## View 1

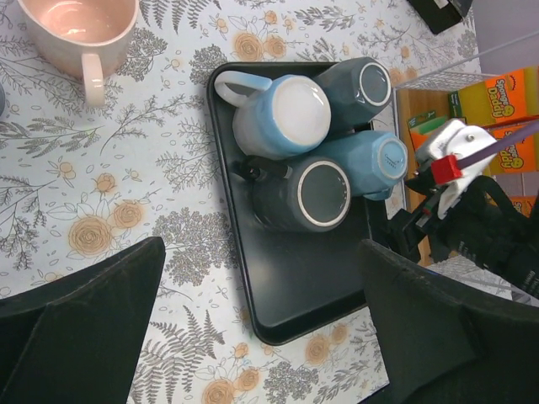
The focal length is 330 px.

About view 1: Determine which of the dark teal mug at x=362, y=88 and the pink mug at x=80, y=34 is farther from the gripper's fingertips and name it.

the pink mug

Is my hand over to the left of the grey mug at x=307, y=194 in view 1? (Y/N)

Y

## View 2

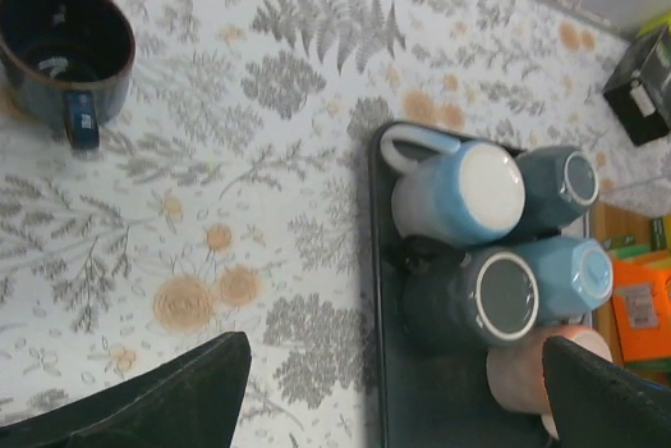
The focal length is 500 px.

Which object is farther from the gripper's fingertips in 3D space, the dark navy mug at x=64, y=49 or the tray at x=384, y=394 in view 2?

the dark navy mug

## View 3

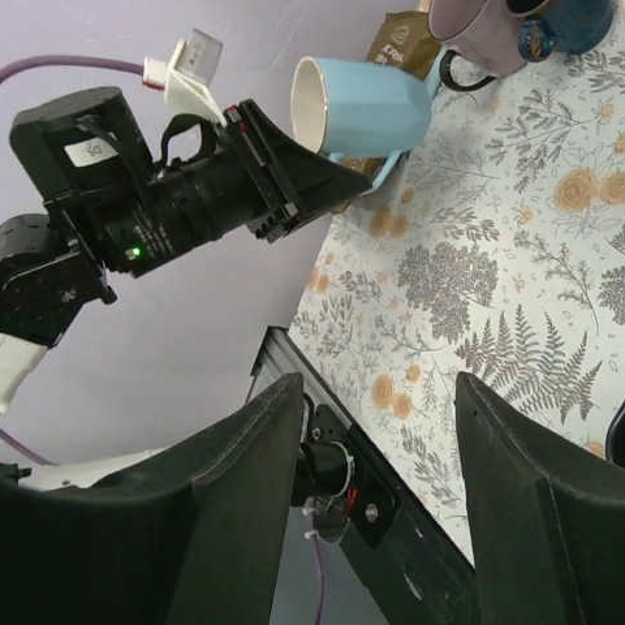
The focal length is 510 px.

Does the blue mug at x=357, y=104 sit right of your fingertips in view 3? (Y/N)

N

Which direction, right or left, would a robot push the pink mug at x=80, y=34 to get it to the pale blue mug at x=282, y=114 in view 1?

right

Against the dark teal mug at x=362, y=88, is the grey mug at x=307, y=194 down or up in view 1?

down

